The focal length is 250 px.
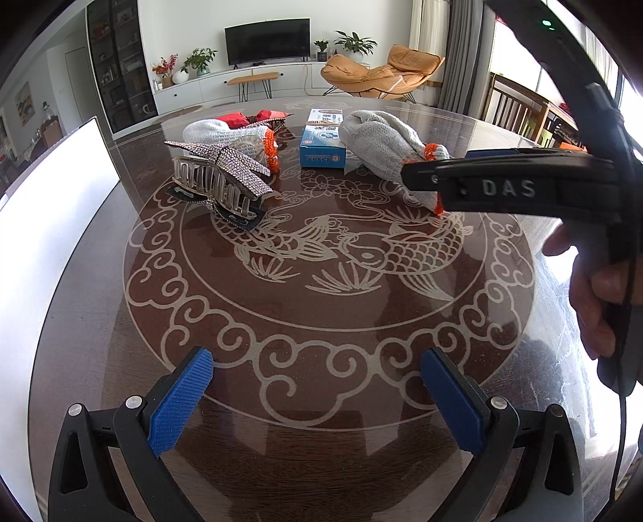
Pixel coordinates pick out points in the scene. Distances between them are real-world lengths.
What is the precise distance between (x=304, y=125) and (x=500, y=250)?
0.274 metres

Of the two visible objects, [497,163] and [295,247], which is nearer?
[497,163]

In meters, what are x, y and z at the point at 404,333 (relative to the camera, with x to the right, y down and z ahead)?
(0.047, 0.029, 0.121)

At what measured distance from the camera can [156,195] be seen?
200 millimetres

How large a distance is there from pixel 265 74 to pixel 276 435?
2.746m

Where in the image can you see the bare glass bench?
(322, 321)

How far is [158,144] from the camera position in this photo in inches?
11.45

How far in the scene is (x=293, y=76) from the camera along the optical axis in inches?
74.77

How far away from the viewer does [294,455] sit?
8.7cm

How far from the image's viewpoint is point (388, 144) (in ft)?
0.521

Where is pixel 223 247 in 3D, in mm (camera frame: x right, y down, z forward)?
(-61, -21, 156)

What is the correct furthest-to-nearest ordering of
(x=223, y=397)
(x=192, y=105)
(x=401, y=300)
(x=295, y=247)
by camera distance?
(x=192, y=105), (x=295, y=247), (x=401, y=300), (x=223, y=397)

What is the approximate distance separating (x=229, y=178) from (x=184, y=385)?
11.8 cm

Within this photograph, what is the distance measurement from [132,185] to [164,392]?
26.9 cm

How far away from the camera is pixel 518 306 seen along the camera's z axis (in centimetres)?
12.7

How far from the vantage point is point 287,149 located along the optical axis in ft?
0.780

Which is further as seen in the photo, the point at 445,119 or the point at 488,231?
the point at 445,119

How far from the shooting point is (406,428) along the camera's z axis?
3.65 inches
